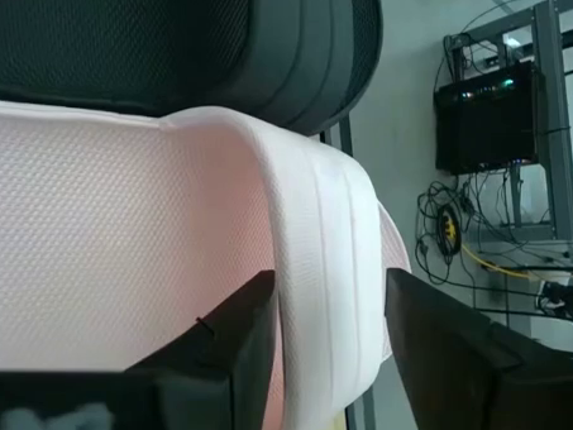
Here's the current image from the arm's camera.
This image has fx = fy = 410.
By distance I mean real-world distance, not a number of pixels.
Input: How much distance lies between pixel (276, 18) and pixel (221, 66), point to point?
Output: approx. 2.1cm
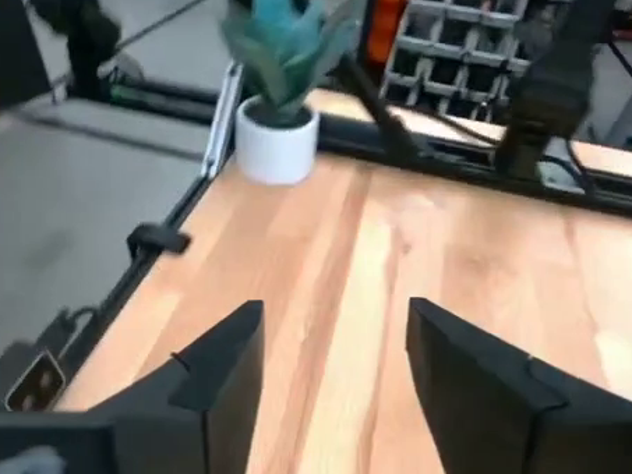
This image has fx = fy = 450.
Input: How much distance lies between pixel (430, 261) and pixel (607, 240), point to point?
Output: approx. 23.1cm
